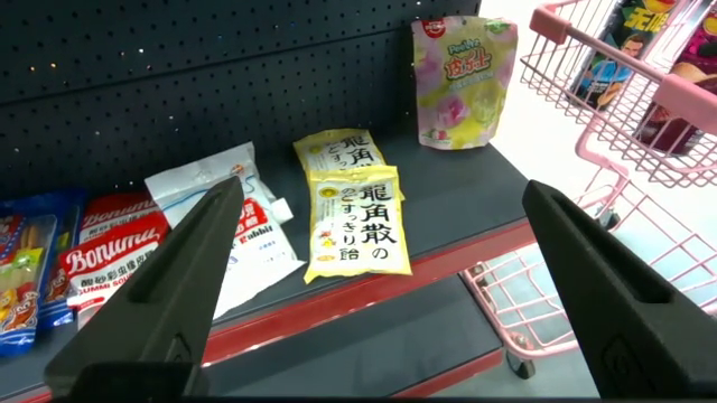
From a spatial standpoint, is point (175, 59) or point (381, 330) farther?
point (381, 330)

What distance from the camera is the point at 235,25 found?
477 mm

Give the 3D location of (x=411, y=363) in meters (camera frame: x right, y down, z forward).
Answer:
(0.116, 0.324, 0.768)

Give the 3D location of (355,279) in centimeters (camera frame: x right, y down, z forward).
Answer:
(-0.1, 8.7, 45.3)

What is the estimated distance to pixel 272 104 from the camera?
0.573m

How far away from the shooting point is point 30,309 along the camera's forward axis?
1.335 ft

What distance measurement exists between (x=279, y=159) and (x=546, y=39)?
464 millimetres

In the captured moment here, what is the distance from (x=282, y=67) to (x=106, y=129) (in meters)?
0.258

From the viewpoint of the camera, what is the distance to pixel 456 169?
596mm

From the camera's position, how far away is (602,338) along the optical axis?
8.8 centimetres

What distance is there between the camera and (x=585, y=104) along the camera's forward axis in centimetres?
51.8

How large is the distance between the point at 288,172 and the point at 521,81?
0.410 metres

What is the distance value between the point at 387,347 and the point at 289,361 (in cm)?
20.8

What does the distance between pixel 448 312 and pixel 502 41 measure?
567mm

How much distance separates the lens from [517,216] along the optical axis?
1.736 feet

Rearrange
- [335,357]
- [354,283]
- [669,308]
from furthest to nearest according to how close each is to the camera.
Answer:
[335,357] → [354,283] → [669,308]

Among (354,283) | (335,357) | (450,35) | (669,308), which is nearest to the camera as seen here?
(669,308)

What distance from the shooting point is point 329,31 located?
52.9 cm

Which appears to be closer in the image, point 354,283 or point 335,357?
point 354,283

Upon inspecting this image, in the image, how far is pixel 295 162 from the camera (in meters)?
0.604

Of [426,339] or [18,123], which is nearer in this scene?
[18,123]

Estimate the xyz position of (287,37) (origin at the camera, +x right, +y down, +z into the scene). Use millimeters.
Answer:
(-97, -242, 512)

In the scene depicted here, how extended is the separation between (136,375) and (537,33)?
2.203 ft
